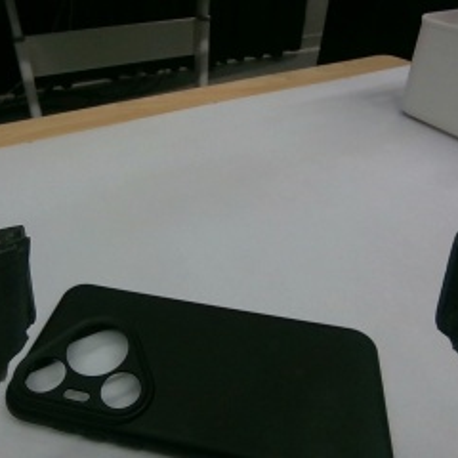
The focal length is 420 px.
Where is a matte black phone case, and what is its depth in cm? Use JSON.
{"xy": [262, 384], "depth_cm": 18.5}
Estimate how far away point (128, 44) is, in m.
1.691
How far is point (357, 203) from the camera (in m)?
0.316
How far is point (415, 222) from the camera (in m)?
0.299
